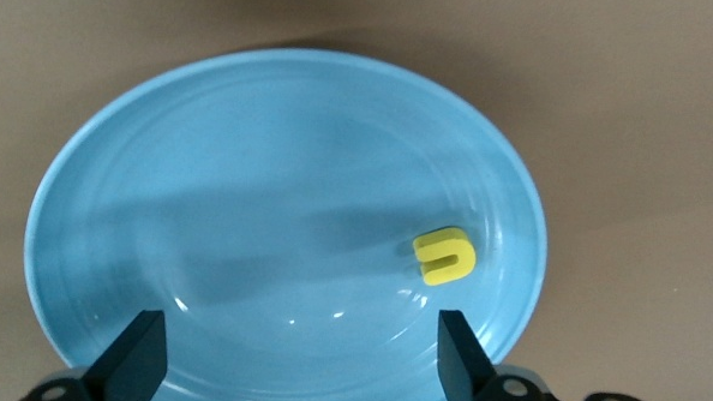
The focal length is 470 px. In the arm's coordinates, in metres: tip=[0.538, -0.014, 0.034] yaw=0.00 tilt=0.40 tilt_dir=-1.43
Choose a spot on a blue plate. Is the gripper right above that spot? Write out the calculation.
Blue plate: pixel (244, 187)
Where the gripper would land: (302, 247)
Offset right in the image ≈ -0.022 m
Offset up in the image ≈ 0.031 m
Image right, in the arm's axes = (cos(yaw), sin(yaw)) = (cos(0.00), sin(0.00)) = (1.000, 0.000)
Image up, in the arm's axes = (-sin(yaw), cos(yaw)) = (0.000, 1.000)
Move = offset right × image right + offset up × image up = -0.022 × (1.000, 0.000) + 0.031 × (0.000, 1.000) = (-0.022, 0.031) m
New position = tip + move = (0.538, -0.014) + (-0.022, 0.031) = (0.516, 0.017) m
Distance to move = √((-0.022)² + 0.031²) = 0.038 m
Lined up (within 0.02 m)? 0.038 ≥ 0.02, so no
